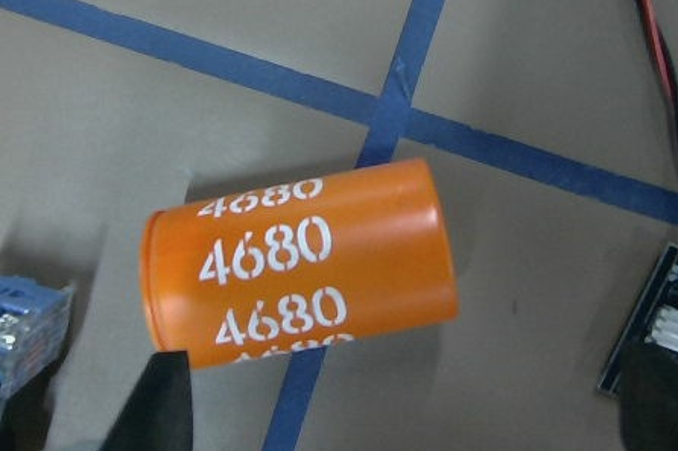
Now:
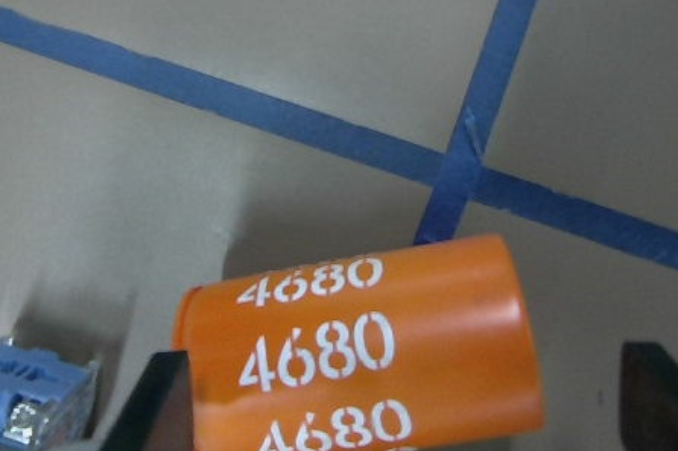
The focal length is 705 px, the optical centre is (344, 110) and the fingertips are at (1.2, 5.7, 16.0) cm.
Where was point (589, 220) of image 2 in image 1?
[502, 153]
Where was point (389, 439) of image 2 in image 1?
[328, 324]
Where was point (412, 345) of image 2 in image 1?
[347, 242]
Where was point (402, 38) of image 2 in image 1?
out of view
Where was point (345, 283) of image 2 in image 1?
[291, 196]
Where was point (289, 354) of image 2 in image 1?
[242, 252]
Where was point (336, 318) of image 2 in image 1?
[282, 222]
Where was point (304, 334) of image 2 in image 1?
[255, 236]
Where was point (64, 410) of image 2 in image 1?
[42, 324]
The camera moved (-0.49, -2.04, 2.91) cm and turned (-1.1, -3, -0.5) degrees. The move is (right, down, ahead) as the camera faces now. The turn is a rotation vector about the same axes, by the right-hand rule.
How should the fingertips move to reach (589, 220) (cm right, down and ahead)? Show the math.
Match in image 1: (502, 153)
Lens distortion: small
Corrected for the turn = (502, 153) rotated by (1.1, 3, 0.5) degrees = (541, 141)
Parallax in y = 141 - 220 = -79 px
Pixels from centre = 141 - 110 = 31 px
Depth = (focal length * move down - pixels from centre * move ahead) / parallax = (705 * (-2.04) - 31 * 2.91) / (-79) = (-1438.2 - 90.21) / (-79) = -1528.41 / (-79) = 19.3 cm
Right of the camera = (x - centre x) * depth / focal length = (589 - 344) * 19.3 / 705 = 6.7 cm
Down from the camera = (y - centre y) * depth / focal length = (220 - 110) * 19.3 / 705 = 3.0 cm
From the fingertips = (right, down, depth) - fingertips = (6.7, 3.0, 19.3) - (1.2, 5.7, 16.0) = (5.5, -2.7, 3.3) cm
Is that point where the fingertips would close? no
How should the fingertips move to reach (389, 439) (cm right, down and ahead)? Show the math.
Match in image 1: (328, 324)
Lens distortion: small
Corrected for the turn = (328, 324) rotated by (1.1, 3, 0.5) degrees = (363, 309)
Parallax in y = 309 - 439 = -130 px
Pixels from centre = 309 - 110 = 199 px
Depth = (focal length * move down - pixels from centre * move ahead) / parallax = (705 * (-2.04) - 199 * 2.91) / (-130) = (-1438.2 - 579.09) / (-130) = -2017.29 / (-130) = 15.5 cm
Right of the camera = (x - centre x) * depth / focal length = (389 - 344) * 15.5 / 705 = 1.0 cm
Down from the camera = (y - centre y) * depth / focal length = (439 - 110) * 15.5 / 705 = 7.2 cm
From the fingertips = (right, down, depth) - fingertips = (1.0, 7.2, 15.5) - (1.2, 5.7, 16.0) = (-0.2, 1.5, -0.5) cm
Is that point where the fingertips would close? maybe
